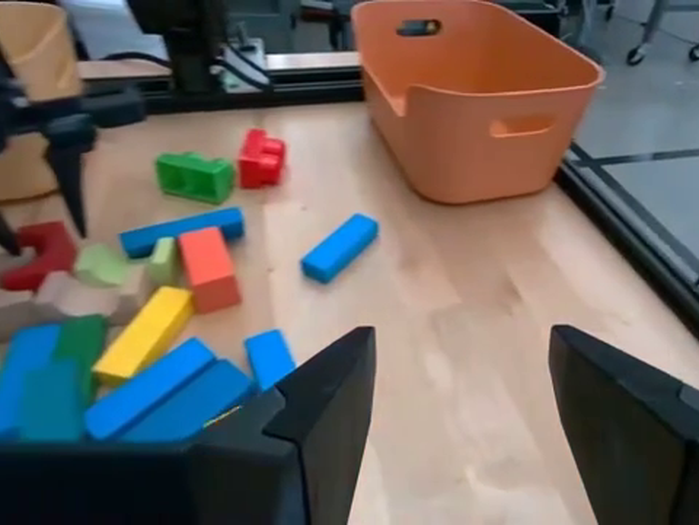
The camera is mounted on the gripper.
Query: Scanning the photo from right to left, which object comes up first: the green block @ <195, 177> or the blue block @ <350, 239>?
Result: the blue block
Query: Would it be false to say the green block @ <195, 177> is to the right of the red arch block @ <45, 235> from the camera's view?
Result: no
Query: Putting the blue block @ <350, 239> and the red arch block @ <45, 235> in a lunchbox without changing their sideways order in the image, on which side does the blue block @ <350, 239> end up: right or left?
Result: right
